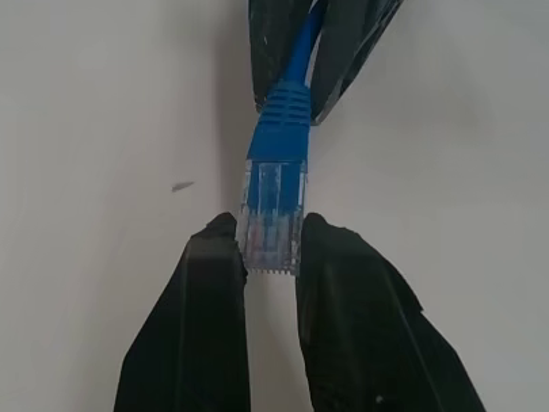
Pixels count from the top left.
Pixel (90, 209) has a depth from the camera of 151 mm.
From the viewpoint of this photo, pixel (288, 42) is 110 mm away.
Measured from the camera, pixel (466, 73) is 183 mm away.
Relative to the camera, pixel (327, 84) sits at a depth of 108 mm.
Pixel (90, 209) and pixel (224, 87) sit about 61 mm from each other.
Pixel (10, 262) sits 141 mm from the camera.
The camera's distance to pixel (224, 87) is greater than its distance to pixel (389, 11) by 69 mm.
